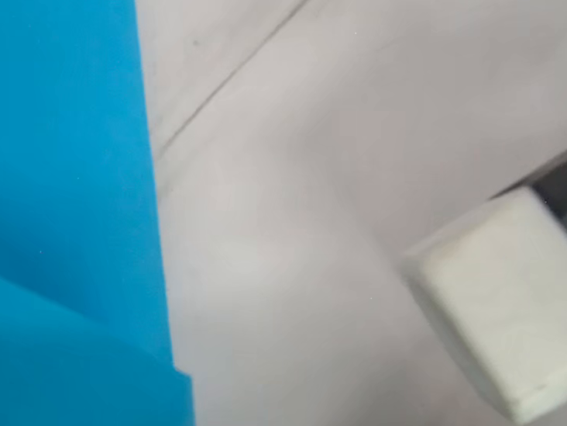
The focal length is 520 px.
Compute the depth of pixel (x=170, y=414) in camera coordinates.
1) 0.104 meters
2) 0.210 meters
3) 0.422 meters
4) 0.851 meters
1

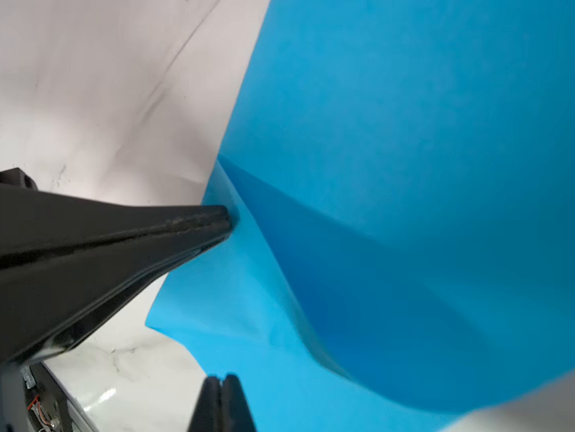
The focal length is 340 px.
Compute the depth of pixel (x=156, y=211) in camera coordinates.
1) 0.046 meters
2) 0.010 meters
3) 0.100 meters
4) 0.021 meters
3

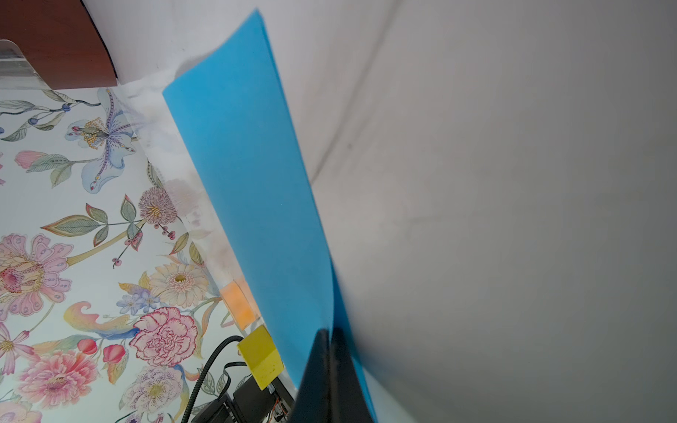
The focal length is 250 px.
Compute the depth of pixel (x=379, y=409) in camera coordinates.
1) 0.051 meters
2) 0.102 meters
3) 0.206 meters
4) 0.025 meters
2

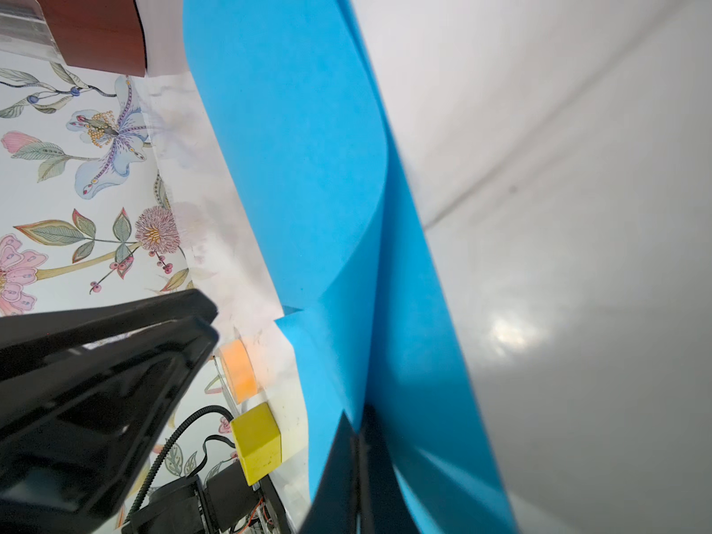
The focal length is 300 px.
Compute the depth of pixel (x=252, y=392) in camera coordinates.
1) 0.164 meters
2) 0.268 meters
2

